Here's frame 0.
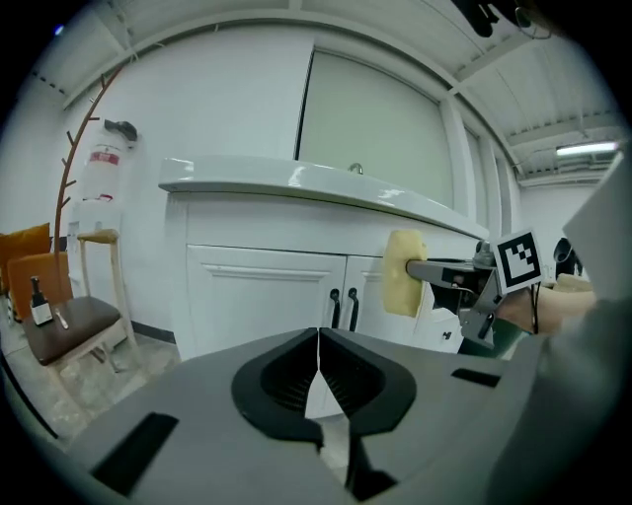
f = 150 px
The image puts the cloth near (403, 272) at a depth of 23.1 centimeters.
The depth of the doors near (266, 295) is 25.3 centimeters.
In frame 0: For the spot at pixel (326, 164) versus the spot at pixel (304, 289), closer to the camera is the spot at pixel (304, 289).
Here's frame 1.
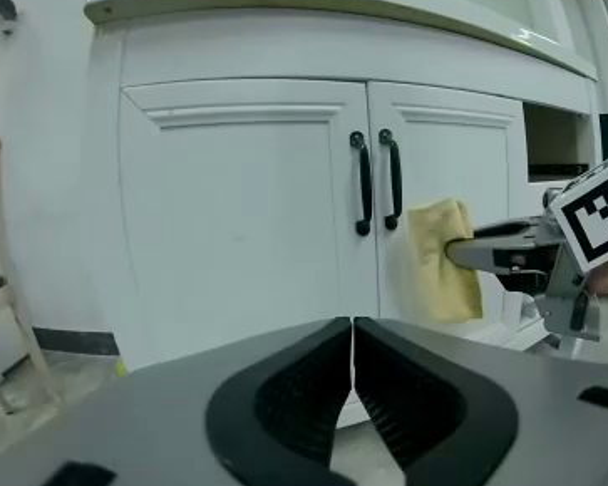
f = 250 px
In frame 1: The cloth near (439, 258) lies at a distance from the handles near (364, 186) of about 12.3 centimeters.
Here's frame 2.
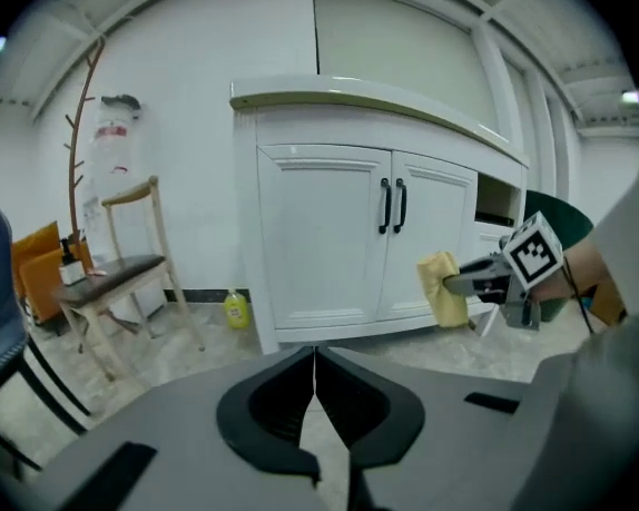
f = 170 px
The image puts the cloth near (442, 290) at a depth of 27.5 centimeters.
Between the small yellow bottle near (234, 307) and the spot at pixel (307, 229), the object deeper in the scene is the small yellow bottle near (234, 307).
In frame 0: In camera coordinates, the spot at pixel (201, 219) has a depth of 21.2 centimeters.
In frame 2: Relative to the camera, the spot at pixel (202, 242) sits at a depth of 79.7 centimeters.
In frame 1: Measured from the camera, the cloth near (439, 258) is 26.9 centimeters away.
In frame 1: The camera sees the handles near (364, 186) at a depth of 27.6 centimeters.
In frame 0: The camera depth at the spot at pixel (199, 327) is 22.8 centimeters.
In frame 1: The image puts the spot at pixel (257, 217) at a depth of 28.4 centimeters.
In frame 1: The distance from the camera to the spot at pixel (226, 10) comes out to 21.8 centimeters.
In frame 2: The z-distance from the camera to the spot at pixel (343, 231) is 37.5 centimeters.
